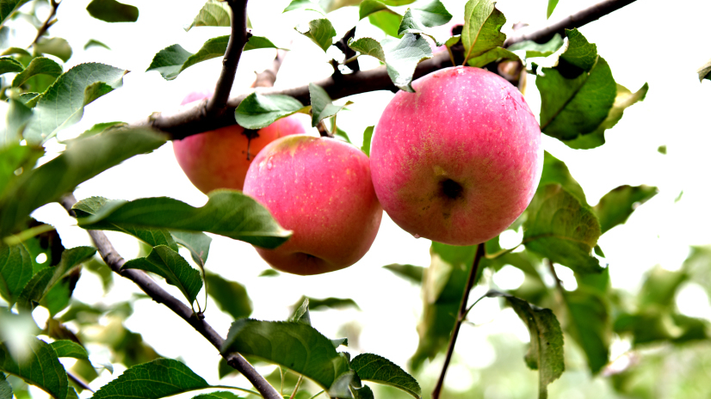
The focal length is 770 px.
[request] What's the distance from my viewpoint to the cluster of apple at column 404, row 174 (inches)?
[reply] Approximately 14.4 inches.
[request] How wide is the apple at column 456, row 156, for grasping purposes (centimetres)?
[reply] Approximately 8.2 centimetres.
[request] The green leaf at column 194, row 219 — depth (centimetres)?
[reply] Approximately 28.2 centimetres.
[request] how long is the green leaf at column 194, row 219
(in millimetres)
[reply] Approximately 78 millimetres.
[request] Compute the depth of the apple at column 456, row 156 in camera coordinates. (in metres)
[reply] Approximately 0.356 metres.
